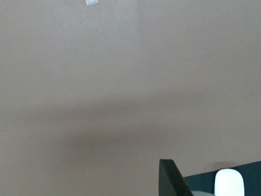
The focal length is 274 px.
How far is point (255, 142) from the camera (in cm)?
55.7
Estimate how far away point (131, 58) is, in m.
0.557
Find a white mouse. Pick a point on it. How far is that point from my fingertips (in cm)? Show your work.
Where the fingertips would meet: pixel (78, 165), depth: about 16.4 cm
White mouse: pixel (229, 189), depth: about 55.4 cm
Forward = object depth - fingertip depth = 55.4 - 16.4 = 39.0 cm
Right of the fingertips: about 28.3 cm
Down from the fingertips: about 19.9 cm
Total distance = sqrt(forward^2 + right^2 + down^2) = sqrt(39.0^2 + 28.3^2 + 19.9^2) = 52.1 cm
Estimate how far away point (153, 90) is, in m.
0.559
